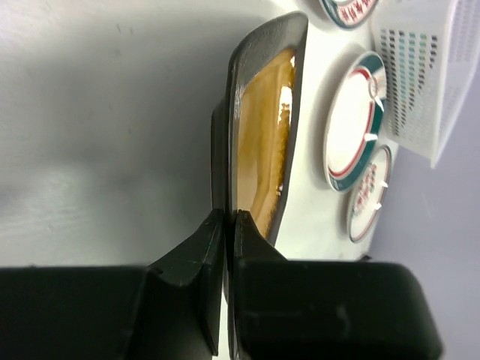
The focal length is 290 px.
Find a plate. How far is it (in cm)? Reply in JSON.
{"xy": [355, 116], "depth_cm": 43.9}
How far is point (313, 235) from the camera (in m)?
0.455
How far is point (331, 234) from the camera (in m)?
0.516
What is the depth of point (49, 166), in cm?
15.5
